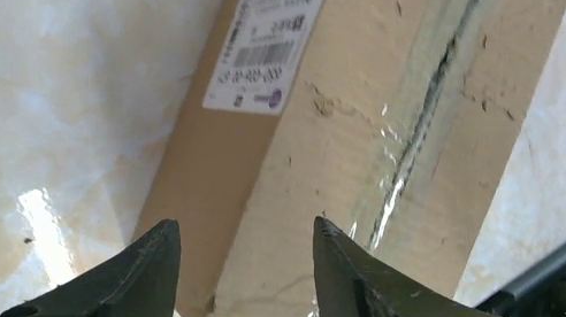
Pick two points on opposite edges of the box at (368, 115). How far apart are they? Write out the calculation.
Actual span ≈ 18.9 cm
Endpoints: (204, 52), (504, 168)
Span in the image = sqrt((504 - 204)^2 + (168 - 52)^2) = 322 px
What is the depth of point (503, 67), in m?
0.247
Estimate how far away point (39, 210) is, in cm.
23.8
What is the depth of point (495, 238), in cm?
47.1
